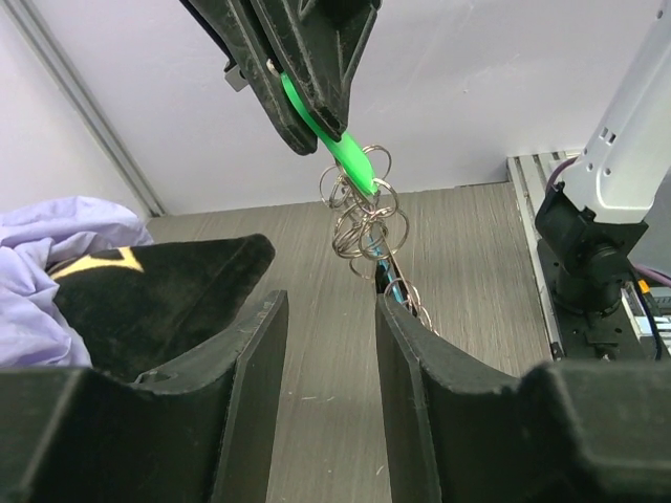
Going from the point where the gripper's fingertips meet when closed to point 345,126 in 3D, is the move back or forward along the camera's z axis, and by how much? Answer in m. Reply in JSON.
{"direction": "back", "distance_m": 0.034}

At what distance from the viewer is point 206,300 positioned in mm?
442

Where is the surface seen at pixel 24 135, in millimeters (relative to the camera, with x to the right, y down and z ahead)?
(-499, -189, 651)

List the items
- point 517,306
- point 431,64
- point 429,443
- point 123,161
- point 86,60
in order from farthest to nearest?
point 123,161, point 86,60, point 431,64, point 517,306, point 429,443

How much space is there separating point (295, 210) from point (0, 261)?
0.46m

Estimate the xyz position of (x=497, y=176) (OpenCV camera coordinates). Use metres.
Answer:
(0.291, -0.138, 0.736)

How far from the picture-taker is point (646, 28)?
550 mm

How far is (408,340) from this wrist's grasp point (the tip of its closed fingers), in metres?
0.06

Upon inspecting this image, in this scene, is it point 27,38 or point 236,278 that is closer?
point 236,278

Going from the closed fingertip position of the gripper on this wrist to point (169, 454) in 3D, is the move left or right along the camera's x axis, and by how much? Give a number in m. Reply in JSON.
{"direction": "left", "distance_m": 0.019}

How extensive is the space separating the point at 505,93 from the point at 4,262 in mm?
673

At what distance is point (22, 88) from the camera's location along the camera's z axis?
0.65 metres

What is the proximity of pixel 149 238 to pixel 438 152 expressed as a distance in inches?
19.50

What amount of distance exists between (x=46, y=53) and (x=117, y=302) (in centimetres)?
54.4

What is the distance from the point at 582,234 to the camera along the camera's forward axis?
0.36m

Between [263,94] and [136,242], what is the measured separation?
513 millimetres

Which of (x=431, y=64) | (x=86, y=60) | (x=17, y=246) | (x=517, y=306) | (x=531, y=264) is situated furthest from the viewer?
(x=86, y=60)

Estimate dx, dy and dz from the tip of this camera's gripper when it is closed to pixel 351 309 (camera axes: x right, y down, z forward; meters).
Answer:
(0.024, 0.059, 0.405)

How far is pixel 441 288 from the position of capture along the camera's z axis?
1.778 feet

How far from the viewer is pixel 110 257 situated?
0.42 meters

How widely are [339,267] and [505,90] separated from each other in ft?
1.24

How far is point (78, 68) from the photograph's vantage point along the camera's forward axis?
71.1 cm

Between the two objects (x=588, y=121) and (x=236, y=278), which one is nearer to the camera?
(x=236, y=278)

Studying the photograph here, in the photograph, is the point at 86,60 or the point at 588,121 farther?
the point at 86,60

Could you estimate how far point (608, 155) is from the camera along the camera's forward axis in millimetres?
333

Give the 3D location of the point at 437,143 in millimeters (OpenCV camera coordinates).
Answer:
(176, -191, 709)

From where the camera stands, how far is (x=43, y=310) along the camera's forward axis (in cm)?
33.1
